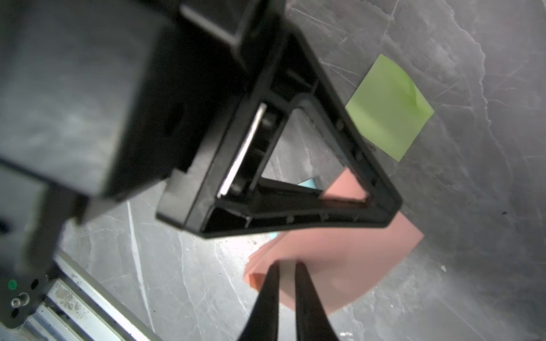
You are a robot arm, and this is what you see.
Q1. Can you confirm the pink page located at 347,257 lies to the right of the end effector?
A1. Yes.

